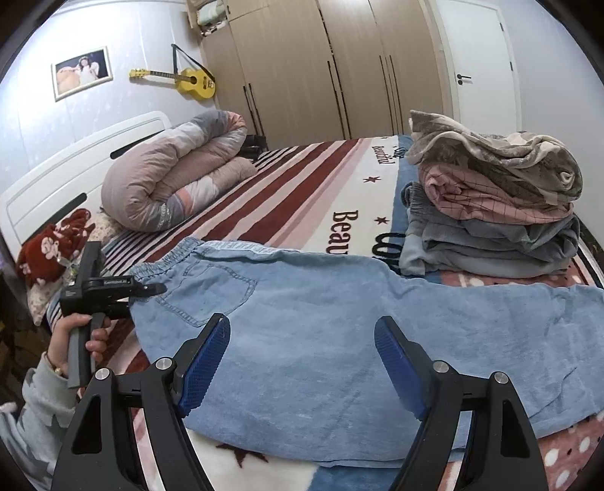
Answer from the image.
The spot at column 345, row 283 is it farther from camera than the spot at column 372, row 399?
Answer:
Yes
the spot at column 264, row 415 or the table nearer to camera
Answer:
The camera can't see the table from here.
